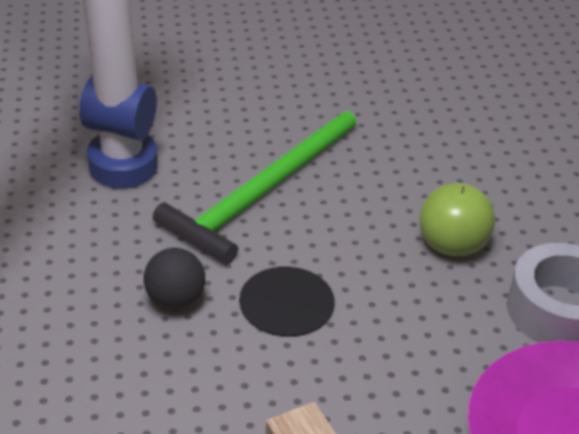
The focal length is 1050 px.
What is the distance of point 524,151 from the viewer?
1.370m

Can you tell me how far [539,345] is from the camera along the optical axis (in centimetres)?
108.9

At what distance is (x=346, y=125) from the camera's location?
1.364 metres

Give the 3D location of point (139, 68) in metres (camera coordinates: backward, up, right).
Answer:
(-1.480, 0.209, -0.211)

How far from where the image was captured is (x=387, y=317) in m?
1.136

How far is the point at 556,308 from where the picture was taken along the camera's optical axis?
1089 millimetres

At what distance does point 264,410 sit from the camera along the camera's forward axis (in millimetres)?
1033

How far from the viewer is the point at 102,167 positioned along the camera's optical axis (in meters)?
1.260

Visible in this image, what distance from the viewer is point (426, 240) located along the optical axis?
1.207 meters

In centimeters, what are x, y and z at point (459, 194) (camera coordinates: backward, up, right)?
(-117.5, 2.5, 18.8)
